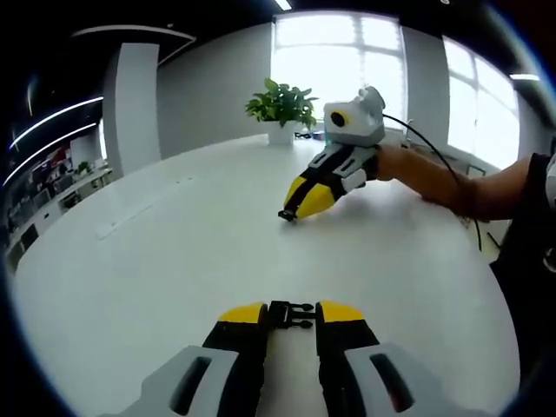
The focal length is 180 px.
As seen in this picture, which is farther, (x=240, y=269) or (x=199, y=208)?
(x=199, y=208)

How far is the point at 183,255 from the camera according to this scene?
179 mm

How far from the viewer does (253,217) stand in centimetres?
24.9

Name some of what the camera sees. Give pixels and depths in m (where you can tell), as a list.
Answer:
- potted plant [281, 110]: 0.766 m
- white desk [174, 261]: 0.171 m
- bright window [339, 61]

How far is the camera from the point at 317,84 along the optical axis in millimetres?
1865

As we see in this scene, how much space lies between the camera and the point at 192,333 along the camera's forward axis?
0.341 ft

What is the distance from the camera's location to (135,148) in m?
1.698

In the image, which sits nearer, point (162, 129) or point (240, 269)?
point (240, 269)

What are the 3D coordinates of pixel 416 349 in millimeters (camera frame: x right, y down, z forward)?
(94, 94, 83)

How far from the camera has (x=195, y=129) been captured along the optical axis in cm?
239.2

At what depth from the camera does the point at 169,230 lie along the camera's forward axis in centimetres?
22.1

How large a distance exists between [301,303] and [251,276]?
5.2 centimetres

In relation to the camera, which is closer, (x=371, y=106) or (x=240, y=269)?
(x=240, y=269)

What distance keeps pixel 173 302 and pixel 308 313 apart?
114 mm

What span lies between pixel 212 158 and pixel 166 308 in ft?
2.146

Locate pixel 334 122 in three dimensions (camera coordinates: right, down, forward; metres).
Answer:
(0.064, -0.133, 0.220)

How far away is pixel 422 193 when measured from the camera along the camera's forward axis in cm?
28.6

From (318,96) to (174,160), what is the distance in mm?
1991
